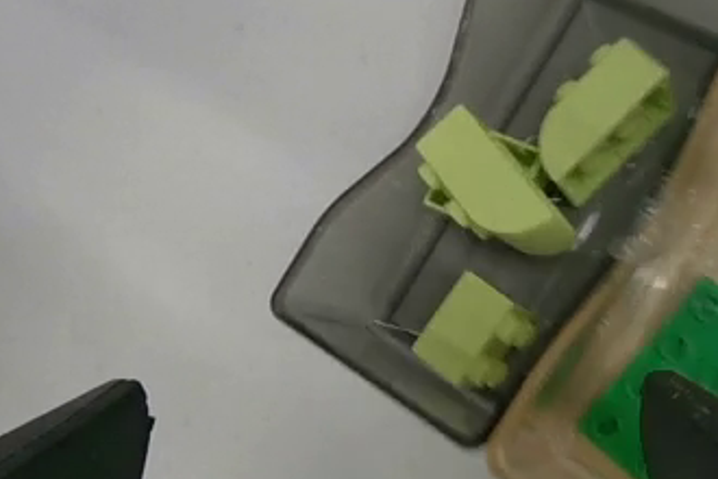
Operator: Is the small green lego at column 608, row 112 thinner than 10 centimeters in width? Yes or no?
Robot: Yes
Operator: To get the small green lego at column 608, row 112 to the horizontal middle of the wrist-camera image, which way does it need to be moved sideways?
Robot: Left
